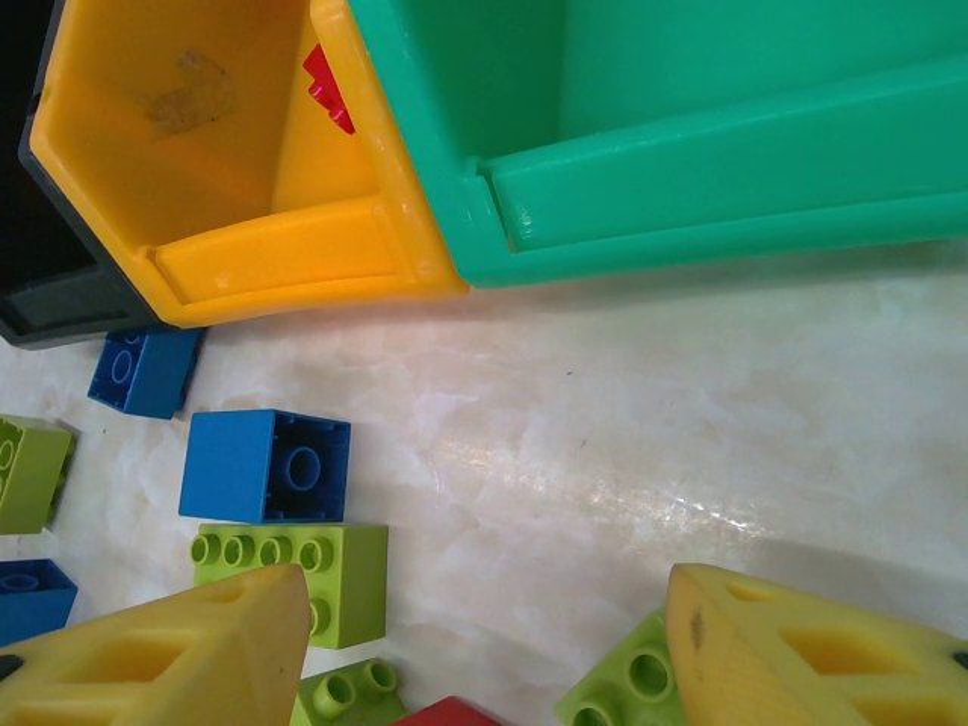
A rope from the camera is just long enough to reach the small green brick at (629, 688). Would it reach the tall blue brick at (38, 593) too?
no
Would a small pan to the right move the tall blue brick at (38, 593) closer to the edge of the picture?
yes
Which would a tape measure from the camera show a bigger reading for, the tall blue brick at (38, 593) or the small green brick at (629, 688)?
the tall blue brick
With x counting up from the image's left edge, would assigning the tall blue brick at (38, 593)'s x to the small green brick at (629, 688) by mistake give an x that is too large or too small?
too small
